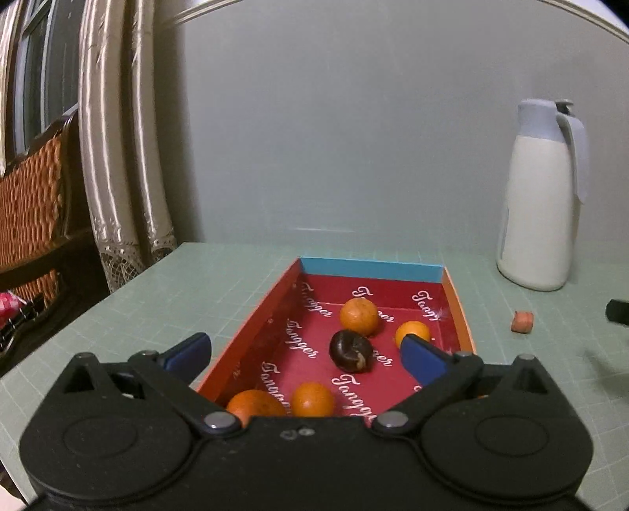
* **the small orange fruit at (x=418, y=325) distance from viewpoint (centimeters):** 24.4
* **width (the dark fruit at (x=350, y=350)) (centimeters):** 3.7
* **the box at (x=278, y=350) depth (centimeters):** 26.9
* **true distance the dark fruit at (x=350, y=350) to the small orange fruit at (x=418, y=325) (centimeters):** 6.5
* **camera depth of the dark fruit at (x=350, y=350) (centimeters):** 23.3
